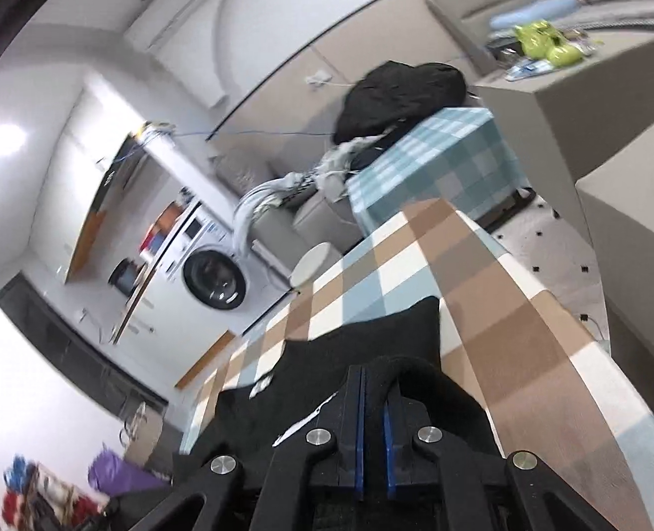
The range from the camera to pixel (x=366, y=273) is 0.455 metres.
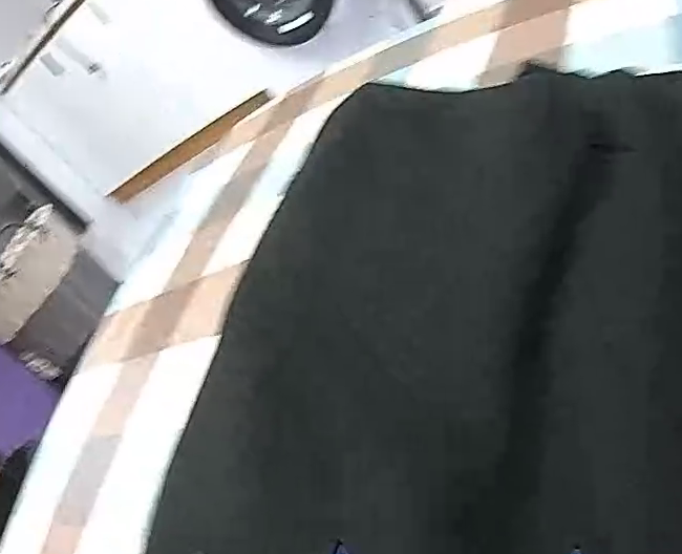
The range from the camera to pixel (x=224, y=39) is 2.230 metres.
